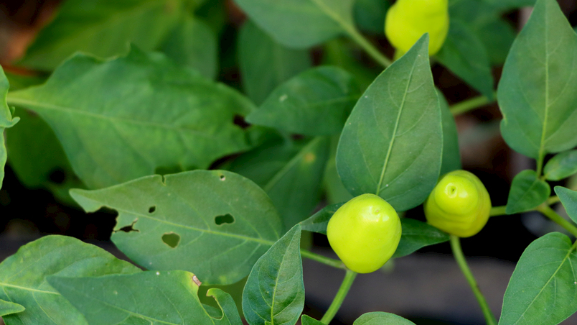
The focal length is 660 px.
Query: How wide is the unripe pepper fruit near (364, 233), for grasping purposes?
Result: 20 millimeters
Query: Which one is more distant from the lens: the insect-chewed leaf near (136, 116) or the unripe pepper fruit near (364, 233)?
(1) the unripe pepper fruit
(2) the insect-chewed leaf
Result: 2
Query: Is the insect-chewed leaf near (136, 116)'s width under 59 millimeters?
(1) Yes
(2) No
Result: 1
Query: Can you measure the insect-chewed leaf near (136, 116) to the unripe pepper fruit near (364, 233)?
(1) 180 millimeters
(2) 98 millimeters
Result: 2
Query: If you measured the insect-chewed leaf near (136, 116) with a tape, what would you get along its longest side?
(1) 148 millimeters
(2) 77 millimeters
Result: 2
